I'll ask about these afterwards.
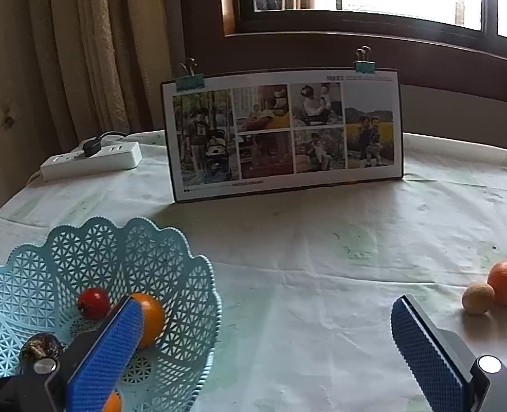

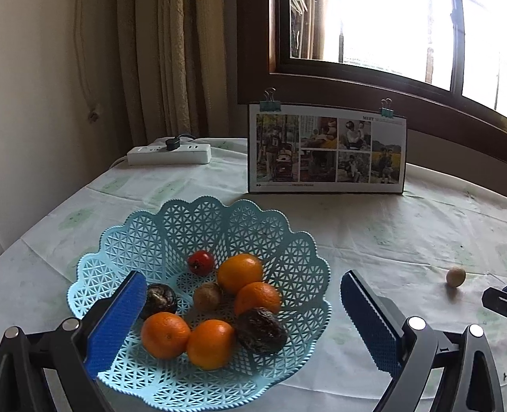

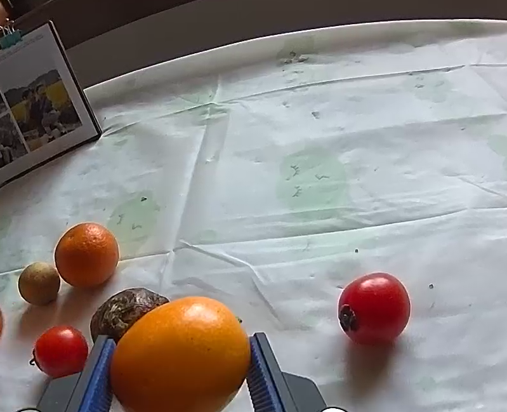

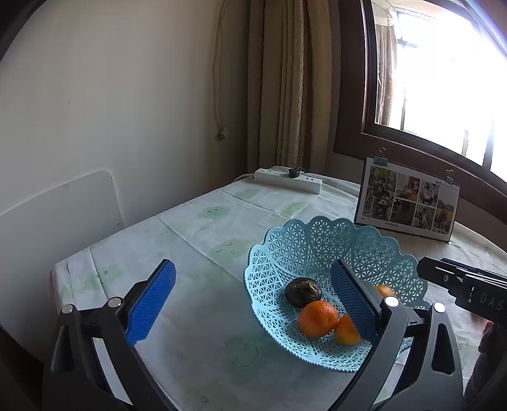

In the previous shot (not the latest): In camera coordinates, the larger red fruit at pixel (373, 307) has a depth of 13.6cm.
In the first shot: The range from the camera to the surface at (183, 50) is 75.2cm.
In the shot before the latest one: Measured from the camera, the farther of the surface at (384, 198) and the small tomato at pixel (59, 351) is the surface at (384, 198).
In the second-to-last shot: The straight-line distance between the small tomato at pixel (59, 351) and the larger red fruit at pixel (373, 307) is 13.8cm.
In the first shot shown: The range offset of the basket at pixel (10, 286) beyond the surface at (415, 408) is 5.8cm.
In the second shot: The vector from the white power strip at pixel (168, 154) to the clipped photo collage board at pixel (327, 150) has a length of 30.9cm.
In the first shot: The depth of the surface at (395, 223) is 30.4cm.
